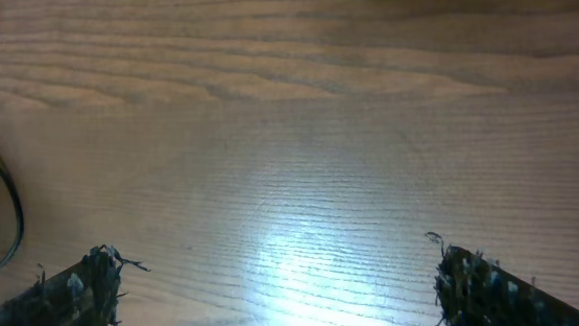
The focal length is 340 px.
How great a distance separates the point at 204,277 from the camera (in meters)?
0.290

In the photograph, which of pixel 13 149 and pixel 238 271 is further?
pixel 13 149

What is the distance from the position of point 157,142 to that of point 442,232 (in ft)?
0.768

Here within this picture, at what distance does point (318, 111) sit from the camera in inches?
9.89

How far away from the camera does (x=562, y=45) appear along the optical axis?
0.704ft

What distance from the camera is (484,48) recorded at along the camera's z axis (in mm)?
223

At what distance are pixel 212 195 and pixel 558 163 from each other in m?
0.243

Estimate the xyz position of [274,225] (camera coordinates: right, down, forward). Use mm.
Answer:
(-12, 49, 271)

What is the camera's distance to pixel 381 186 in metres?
0.249

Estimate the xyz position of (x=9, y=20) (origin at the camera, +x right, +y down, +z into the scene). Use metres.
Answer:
(-0.266, -0.135, 0.302)

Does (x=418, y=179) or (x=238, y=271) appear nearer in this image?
(x=418, y=179)

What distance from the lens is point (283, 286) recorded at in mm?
276

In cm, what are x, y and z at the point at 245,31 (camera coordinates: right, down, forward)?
(-3.4, -10.0, 25.5)

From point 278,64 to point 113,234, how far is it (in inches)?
8.52

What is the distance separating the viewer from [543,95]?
220 millimetres

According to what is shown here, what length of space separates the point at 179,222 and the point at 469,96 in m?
0.242

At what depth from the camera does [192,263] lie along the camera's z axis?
0.292 m

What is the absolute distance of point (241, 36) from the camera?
0.256 m

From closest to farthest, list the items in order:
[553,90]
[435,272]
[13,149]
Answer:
1. [553,90]
2. [435,272]
3. [13,149]

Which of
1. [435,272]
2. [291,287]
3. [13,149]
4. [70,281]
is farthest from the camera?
[13,149]

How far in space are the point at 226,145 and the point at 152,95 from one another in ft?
0.258

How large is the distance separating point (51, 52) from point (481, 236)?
15.20 inches

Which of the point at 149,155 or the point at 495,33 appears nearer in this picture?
the point at 495,33
